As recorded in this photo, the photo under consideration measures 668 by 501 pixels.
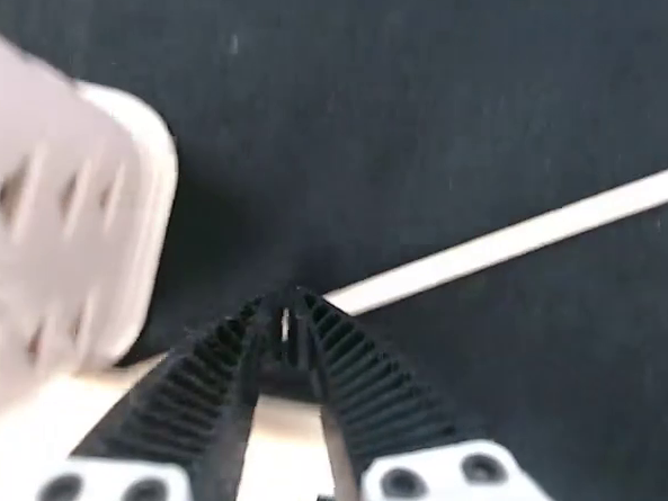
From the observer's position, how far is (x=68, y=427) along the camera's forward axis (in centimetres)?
13.3

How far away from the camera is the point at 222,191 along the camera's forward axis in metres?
0.131

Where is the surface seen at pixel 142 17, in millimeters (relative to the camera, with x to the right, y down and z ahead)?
(-48, -58, 126)

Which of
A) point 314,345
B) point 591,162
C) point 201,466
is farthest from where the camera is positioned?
point 591,162

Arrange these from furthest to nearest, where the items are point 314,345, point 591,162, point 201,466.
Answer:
point 591,162, point 314,345, point 201,466

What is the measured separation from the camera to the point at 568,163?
13.0 cm

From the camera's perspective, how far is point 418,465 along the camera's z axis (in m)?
0.079

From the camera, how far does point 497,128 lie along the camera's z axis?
0.129m

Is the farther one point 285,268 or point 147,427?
point 285,268

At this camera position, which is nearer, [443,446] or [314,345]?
[443,446]

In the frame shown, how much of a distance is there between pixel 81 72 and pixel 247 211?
5.4 centimetres

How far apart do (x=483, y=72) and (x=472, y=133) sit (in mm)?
15

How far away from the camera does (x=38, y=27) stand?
4.97 inches

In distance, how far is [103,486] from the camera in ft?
0.237

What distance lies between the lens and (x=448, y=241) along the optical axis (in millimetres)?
132

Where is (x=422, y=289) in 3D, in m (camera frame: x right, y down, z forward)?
(0.023, 0.010, 0.133)

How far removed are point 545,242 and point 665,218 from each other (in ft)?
0.099

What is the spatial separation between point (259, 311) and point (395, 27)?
0.254 ft

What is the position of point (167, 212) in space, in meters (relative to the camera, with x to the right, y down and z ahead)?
(-0.043, -0.010, 0.131)

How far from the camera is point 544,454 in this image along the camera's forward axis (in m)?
0.138

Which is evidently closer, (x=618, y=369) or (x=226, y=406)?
(x=226, y=406)

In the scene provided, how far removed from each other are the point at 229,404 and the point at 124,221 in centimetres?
5.3

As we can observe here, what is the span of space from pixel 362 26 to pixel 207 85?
0.041 meters
